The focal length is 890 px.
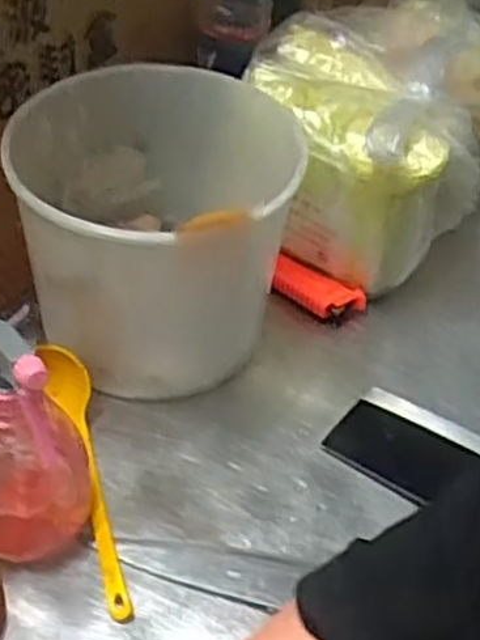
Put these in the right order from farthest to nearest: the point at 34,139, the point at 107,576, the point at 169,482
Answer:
1. the point at 34,139
2. the point at 169,482
3. the point at 107,576

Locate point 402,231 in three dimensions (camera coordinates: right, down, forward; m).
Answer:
(0.126, -0.069, 0.703)

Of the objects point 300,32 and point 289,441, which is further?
point 300,32

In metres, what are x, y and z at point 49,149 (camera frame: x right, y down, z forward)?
(-0.152, -0.135, 0.698)

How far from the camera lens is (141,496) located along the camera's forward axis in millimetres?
612

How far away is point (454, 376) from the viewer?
718mm

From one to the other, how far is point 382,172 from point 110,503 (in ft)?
1.009

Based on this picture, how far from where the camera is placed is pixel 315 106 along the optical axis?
683 millimetres

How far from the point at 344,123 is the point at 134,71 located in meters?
0.164

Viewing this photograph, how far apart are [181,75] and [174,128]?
4.9cm

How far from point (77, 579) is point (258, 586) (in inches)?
4.55

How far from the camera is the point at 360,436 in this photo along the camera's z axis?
0.662 metres

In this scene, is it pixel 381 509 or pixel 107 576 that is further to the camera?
pixel 381 509

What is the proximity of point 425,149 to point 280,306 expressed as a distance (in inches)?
7.13

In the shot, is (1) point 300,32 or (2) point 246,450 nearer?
(2) point 246,450

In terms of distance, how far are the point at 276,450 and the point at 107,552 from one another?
14.8 centimetres

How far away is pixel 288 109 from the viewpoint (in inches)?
27.10

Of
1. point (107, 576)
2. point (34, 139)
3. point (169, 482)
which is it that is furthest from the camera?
point (34, 139)

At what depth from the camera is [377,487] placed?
0.636m

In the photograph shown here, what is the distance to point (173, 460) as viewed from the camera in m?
0.634

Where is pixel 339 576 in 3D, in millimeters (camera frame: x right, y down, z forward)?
(43, 110, 383)

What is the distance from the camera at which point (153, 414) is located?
0.665 meters

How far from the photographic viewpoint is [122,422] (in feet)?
2.175
